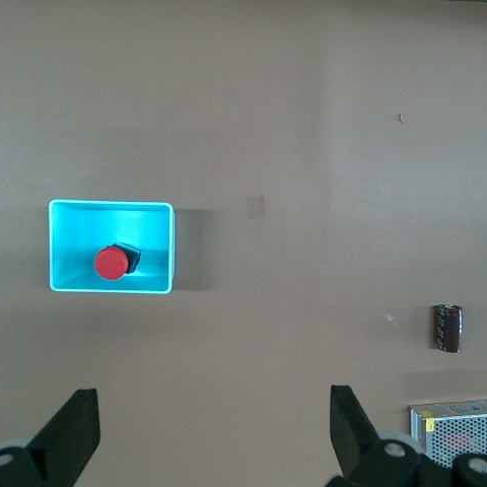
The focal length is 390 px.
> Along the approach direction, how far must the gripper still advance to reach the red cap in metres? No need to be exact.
0.29 m
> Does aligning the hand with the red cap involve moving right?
no
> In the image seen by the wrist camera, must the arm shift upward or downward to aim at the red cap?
up
